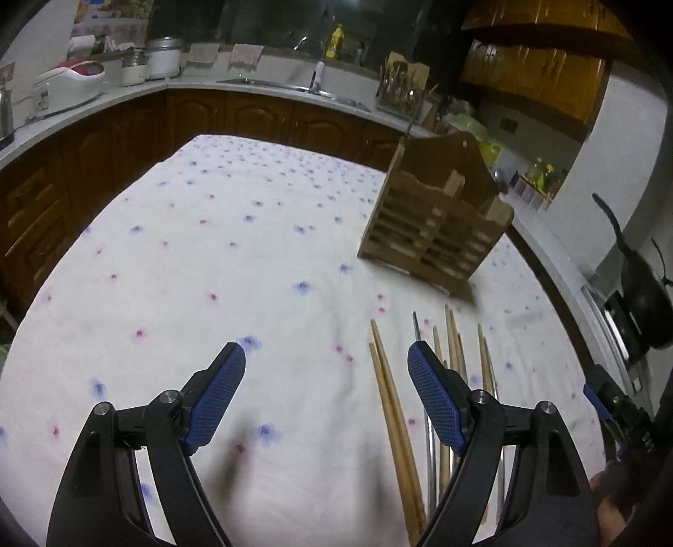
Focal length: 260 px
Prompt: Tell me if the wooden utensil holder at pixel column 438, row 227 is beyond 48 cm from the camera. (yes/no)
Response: No

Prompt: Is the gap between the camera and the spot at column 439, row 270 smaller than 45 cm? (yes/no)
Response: Yes

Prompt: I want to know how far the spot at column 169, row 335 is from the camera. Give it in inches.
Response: 7 in

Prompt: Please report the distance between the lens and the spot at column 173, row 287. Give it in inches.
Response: 8 in

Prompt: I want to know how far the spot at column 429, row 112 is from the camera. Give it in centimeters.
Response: 135 cm

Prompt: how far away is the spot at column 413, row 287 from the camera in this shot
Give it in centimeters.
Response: 30 cm

